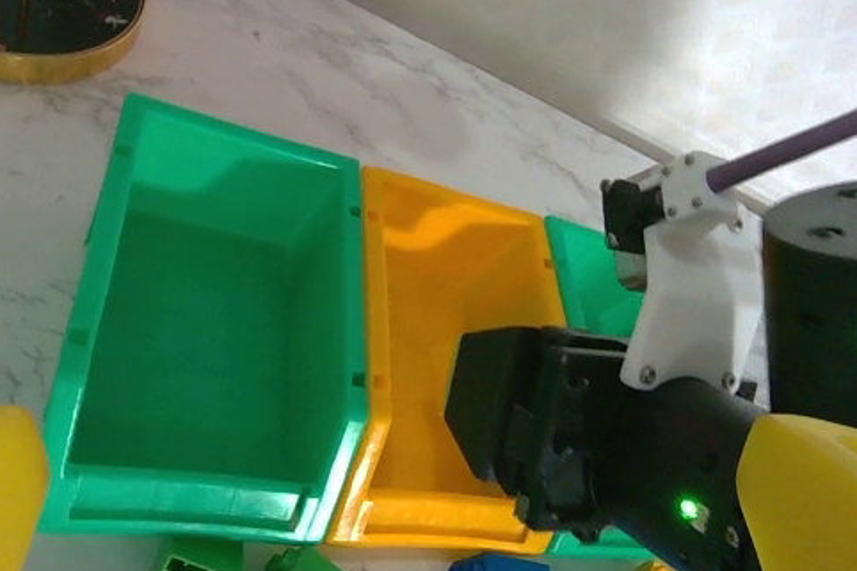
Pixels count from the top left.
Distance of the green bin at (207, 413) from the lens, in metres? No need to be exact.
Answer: 0.34 metres
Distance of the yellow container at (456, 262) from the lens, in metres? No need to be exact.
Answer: 0.43 metres
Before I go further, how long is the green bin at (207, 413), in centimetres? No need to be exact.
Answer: 18 centimetres
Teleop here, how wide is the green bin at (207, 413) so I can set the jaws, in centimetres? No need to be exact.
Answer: 12 centimetres
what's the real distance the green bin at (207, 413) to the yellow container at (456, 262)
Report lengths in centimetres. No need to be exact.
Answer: 17 centimetres
